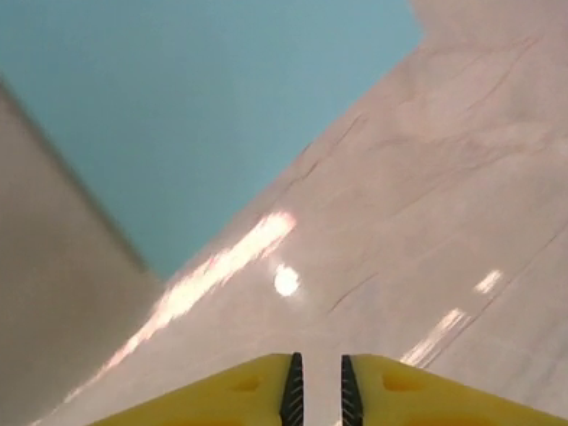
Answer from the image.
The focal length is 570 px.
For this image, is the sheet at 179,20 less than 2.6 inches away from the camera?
nope
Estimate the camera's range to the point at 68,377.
approx. 11.0 centimeters
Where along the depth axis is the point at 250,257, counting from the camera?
approx. 13.0 centimeters
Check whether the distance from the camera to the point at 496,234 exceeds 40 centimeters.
nope
